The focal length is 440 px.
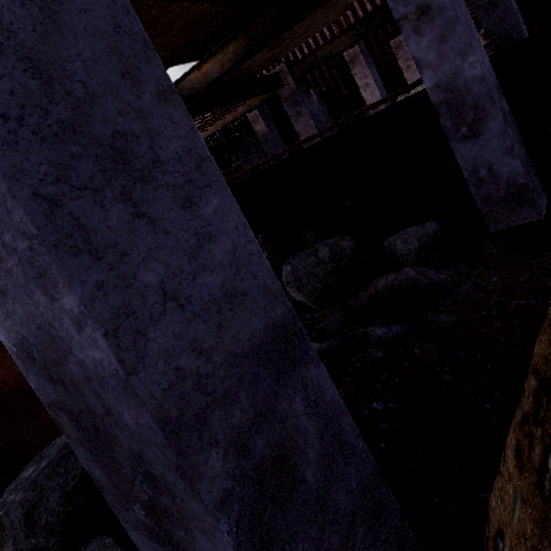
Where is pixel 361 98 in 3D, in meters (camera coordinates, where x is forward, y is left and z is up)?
(22.67, -4.58, 9.52)

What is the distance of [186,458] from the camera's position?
1.13 metres

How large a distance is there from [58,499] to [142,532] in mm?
2012

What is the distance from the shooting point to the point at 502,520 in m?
2.10

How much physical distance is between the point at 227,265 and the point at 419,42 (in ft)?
15.2

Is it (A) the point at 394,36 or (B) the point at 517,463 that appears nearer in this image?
(B) the point at 517,463

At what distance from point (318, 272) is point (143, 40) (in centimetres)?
645

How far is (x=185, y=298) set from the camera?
121cm

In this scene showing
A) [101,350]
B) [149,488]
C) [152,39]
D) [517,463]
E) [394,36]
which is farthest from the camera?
[394,36]

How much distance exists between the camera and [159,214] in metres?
1.20

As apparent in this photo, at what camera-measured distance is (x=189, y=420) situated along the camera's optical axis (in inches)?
45.4

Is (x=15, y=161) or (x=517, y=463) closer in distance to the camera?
(x=15, y=161)

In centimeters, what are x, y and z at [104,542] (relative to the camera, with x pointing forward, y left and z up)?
(301, 110, -167)

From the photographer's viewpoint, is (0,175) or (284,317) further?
(284,317)

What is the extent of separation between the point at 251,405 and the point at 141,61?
1.06 meters

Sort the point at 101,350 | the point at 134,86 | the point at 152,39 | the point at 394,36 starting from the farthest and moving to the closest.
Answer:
the point at 394,36 → the point at 152,39 → the point at 134,86 → the point at 101,350

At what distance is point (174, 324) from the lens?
1171 mm

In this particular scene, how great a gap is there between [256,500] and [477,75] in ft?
16.1

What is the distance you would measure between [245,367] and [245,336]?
0.09 m

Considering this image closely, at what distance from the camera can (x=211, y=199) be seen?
1348 millimetres

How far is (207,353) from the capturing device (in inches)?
48.5

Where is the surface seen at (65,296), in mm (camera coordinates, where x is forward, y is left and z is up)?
(1031, 488, -44)

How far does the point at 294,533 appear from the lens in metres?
1.34
